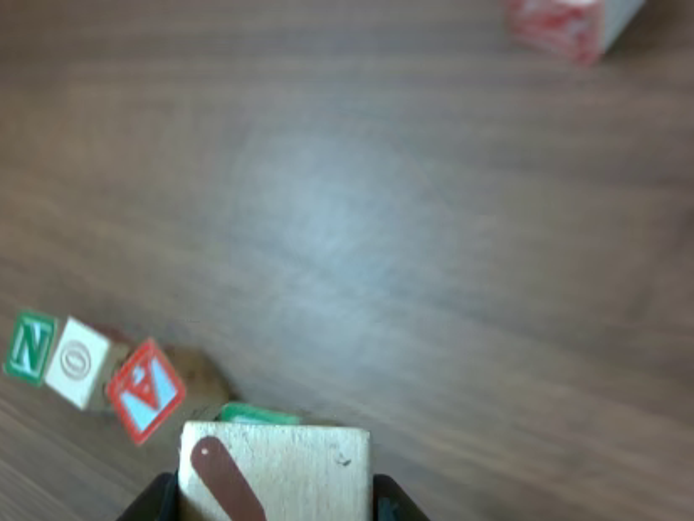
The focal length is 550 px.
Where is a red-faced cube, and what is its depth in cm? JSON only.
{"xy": [572, 27], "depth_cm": 16.3}
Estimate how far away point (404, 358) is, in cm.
18.8
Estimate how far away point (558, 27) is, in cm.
16.8
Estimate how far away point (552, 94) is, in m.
0.180
